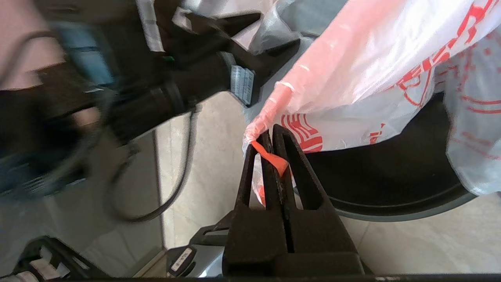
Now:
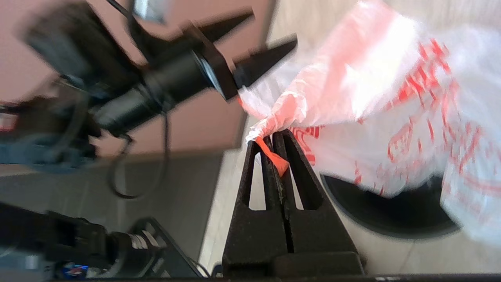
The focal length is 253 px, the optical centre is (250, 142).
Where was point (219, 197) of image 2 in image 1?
[165, 167]
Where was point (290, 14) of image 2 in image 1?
out of view
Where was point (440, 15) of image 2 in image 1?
out of view
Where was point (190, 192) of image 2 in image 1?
[131, 168]
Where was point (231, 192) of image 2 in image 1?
[176, 159]
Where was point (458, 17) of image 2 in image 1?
out of view
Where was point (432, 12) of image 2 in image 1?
out of view
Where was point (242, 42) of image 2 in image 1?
out of view
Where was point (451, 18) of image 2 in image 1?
out of view
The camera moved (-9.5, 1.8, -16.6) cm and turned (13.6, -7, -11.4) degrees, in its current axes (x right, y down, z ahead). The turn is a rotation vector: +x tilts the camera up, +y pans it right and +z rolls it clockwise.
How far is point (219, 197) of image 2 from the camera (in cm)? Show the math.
Match in image 1: (165, 167)
Lens distortion: small
Corrected for the turn = (165, 167) rotated by (-13.6, 7, 11.4) degrees = (186, 213)
Parallax in x = 186 - 219 = -33 px
Pixels from centre = 186 - 250 = -64 px
Depth = (focal length * move right - pixels from centre * move ahead) / parallax = (253 * (-9.5) - (-64) * (-16.6)) / (-33) = (-2403.5 - 1062.4) / (-33) = -3465.9 / (-33) = 105.0 cm
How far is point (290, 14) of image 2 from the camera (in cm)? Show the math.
Match in image 1: out of view, so can't triangulate
Estimated depth ~ 77.4 cm
